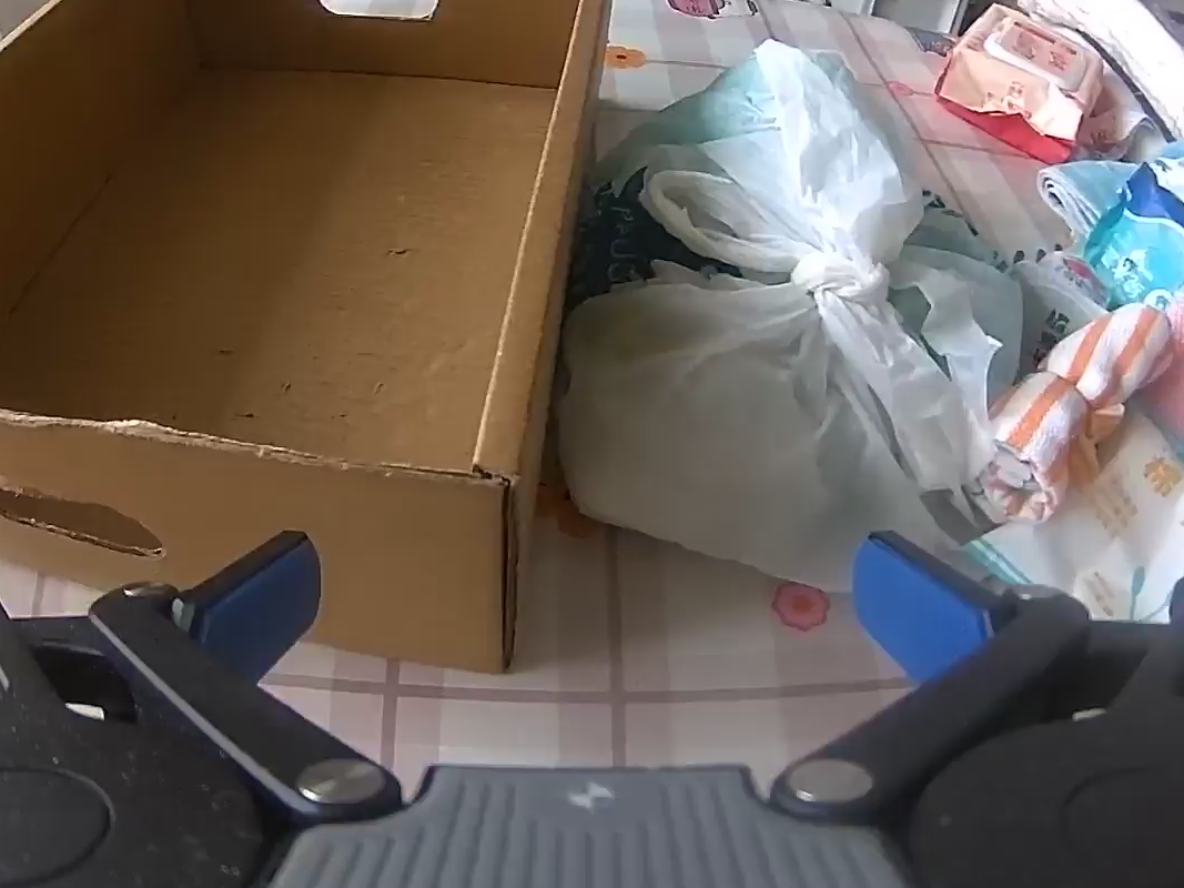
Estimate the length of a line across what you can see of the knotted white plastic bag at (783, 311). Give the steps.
Physical size ≈ 12.6 cm
Edge pixels: (642, 280), (992, 357)
Size in the image = √((992 − 642)² + (357 − 280)²) = 358 px
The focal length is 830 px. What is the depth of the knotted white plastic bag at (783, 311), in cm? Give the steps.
Depth = focal length × physical size ÷ size in the image = 830 × 12.6 ÷ 358 = 29.2 cm
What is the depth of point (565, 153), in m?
0.259
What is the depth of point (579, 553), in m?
0.296
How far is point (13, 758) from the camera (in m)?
0.056
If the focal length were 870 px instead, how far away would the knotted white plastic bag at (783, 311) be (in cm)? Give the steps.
Depth = focal length × physical size ÷ size in the image = 870 × 12.6 ÷ 358 = 30.6 cm
